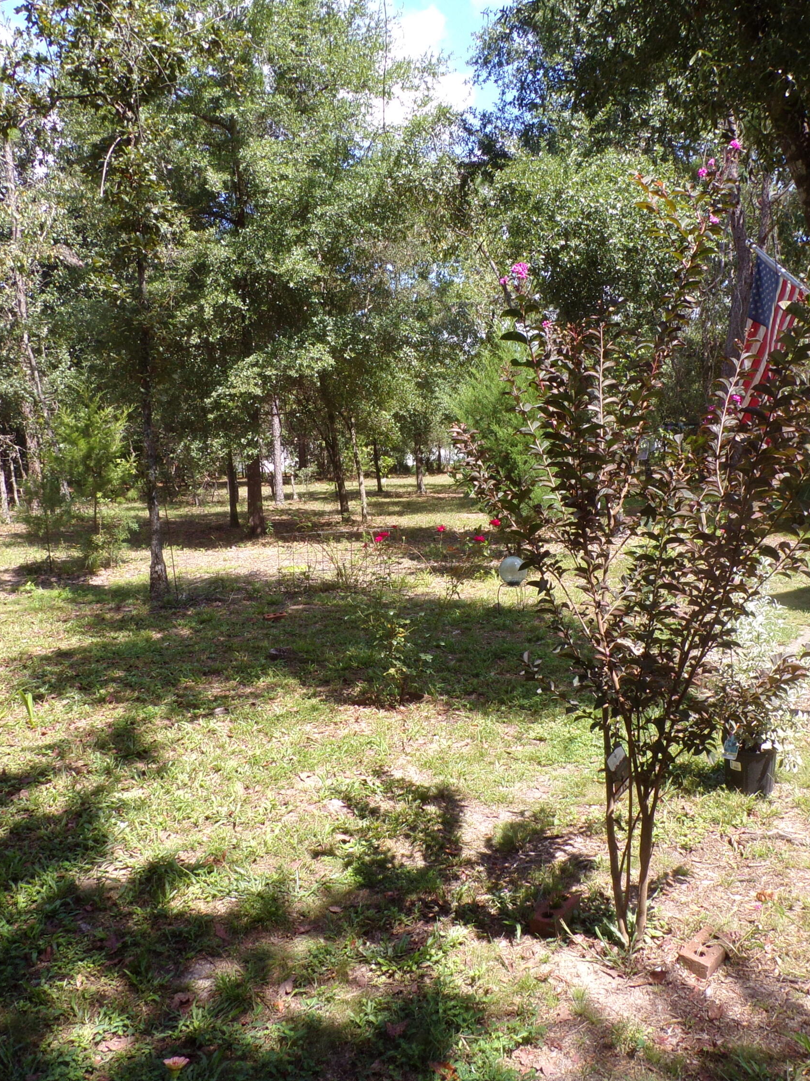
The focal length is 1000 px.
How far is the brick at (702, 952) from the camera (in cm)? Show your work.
Edges: (714, 931), (681, 964)
Physical size ~ 12.6 cm
Apparent size = sqrt((714 - 681)**2 + (964 - 931)**2) = 47 px
Distance from the camera = focal length * physical size / apparent size = 1000 * 12.6 / 47 = 268.1 cm
